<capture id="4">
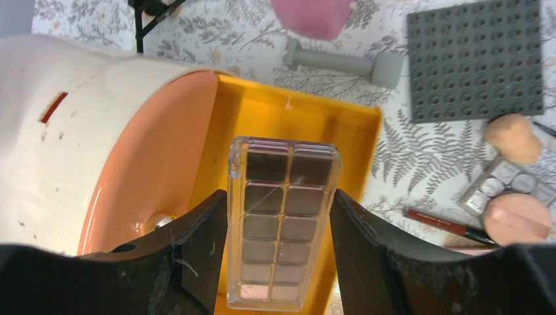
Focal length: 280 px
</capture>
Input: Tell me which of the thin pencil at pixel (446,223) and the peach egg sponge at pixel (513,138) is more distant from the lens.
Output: the thin pencil
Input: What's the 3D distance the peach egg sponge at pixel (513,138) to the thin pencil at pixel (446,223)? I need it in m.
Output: 0.111 m
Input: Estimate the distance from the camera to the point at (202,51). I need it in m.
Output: 0.406 m
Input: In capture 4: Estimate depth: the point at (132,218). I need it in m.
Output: 0.167 m
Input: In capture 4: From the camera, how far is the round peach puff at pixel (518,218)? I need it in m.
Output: 0.288 m
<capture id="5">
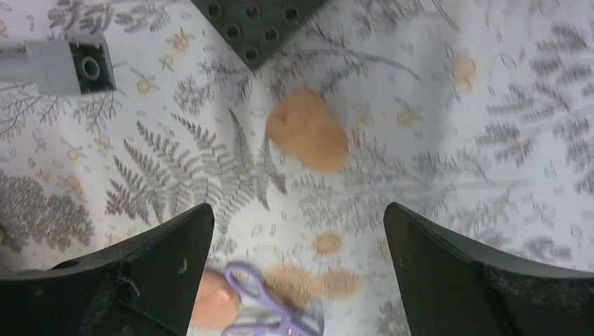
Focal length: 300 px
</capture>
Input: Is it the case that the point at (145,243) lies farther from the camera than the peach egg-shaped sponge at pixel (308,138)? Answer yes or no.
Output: no
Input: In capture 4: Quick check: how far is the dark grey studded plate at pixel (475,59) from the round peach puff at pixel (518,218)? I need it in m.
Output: 0.175 m
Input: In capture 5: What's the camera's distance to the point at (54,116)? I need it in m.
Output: 0.226 m
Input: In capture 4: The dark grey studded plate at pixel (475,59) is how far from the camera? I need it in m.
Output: 0.309 m
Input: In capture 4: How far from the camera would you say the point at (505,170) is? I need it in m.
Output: 0.300 m
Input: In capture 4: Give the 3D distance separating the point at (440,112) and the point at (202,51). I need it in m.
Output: 0.324 m
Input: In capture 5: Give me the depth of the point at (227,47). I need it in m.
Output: 0.192 m
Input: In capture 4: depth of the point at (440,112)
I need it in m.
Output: 0.318 m
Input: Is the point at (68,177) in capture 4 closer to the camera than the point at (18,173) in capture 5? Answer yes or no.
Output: yes
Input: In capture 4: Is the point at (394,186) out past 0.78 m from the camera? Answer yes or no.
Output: no
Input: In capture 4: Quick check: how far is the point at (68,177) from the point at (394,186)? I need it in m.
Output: 0.317 m
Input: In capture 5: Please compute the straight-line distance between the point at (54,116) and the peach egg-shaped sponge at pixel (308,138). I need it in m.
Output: 0.200 m
